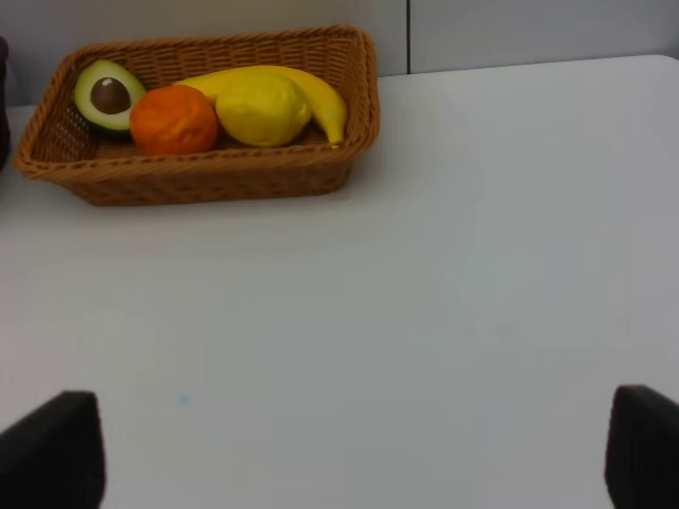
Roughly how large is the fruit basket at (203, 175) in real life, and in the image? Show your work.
Real size ~ 29.7 cm
Edge pixels: (23, 133), (379, 106)
Size in pixels = sqrt((379 - 23)**2 + (133 - 106)**2) = 357 px
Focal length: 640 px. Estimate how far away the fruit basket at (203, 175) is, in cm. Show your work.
Distance from the camera = focal length * real size / size in pixels = 640 * 29.7 / 357 = 53.2 cm
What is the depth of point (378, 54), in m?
0.655
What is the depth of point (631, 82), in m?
0.629
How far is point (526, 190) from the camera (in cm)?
53.8
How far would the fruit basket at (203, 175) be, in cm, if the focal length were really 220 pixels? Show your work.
Distance from the camera = focal length * real size / size in pixels = 220 * 29.7 / 357 = 18.3 cm
